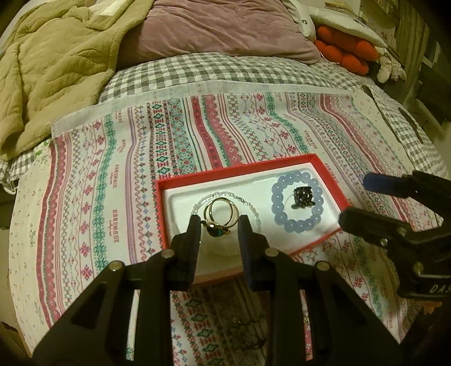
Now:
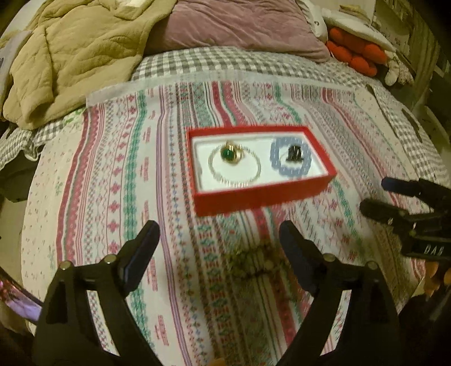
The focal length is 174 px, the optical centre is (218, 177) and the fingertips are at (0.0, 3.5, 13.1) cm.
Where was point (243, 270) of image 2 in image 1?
[244, 341]
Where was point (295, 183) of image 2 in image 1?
[307, 244]
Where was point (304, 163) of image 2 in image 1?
[315, 208]
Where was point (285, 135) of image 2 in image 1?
[288, 170]
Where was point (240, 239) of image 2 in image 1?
[238, 311]
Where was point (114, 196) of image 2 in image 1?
[85, 260]
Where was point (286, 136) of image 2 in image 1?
[289, 170]
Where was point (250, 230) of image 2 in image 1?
[251, 301]
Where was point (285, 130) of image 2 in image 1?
[288, 163]
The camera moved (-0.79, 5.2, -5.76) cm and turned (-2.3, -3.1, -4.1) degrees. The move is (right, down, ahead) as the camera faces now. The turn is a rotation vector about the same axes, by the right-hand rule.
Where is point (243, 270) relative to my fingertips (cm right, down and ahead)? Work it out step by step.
Same point in image 1: (244, 341)
Lens distortion: too large to triangulate
Depth by eye ≈ 17.2 cm
Right of the camera ≈ 2.8 cm
Down from the camera ≈ 10.2 cm
From the fingertips = (right, down, depth) − fingertips = (2.8, 10.2, 17.2) − (0.0, 3.5, 13.1) = (2.8, 6.7, 4.1) cm
Between the fingers? no
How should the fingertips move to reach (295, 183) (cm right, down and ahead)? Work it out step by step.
Same point in image 1: (307, 244)
Lens distortion: too large to triangulate
Depth by eye ≈ 17.5 cm
Right of the camera ≈ 8.3 cm
Down from the camera ≈ 0.6 cm
From the fingertips = (right, down, depth) − fingertips = (8.3, 0.6, 17.5) − (0.0, 3.5, 13.1) = (8.3, -2.9, 4.4) cm
Between the fingers? no
